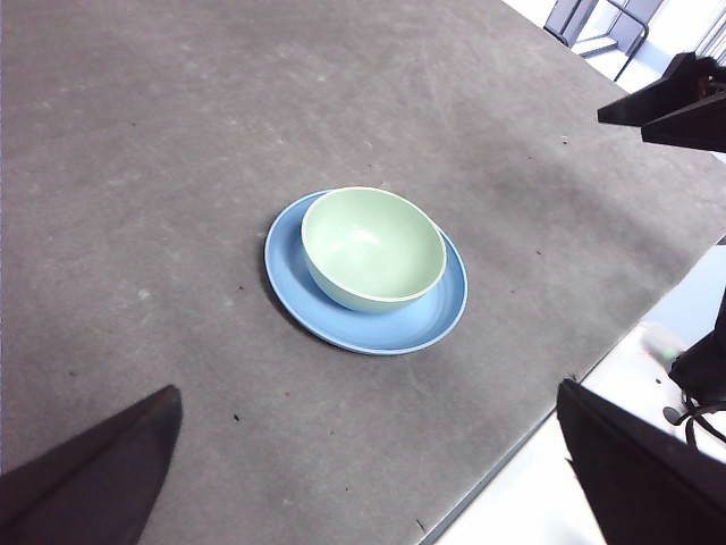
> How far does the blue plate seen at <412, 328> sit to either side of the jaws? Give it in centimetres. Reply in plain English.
For the fingers to line up with the blue plate seen at <412, 328>, the hand should shift 3.6 centimeters to the right.
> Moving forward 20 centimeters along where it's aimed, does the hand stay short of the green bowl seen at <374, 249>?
yep
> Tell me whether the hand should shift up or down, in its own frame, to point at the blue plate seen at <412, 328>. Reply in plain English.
To aim directly at the blue plate seen at <412, 328>, the end effector must shift, in its own frame, down.
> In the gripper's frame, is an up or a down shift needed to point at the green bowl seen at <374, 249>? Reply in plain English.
In the end effector's frame, pointing straight at the green bowl seen at <374, 249> requires the gripper to move down.
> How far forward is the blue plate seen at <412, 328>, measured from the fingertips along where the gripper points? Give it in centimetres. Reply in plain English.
The along-axis distance from the fingertips to the blue plate seen at <412, 328> works out to 31.9 centimeters.
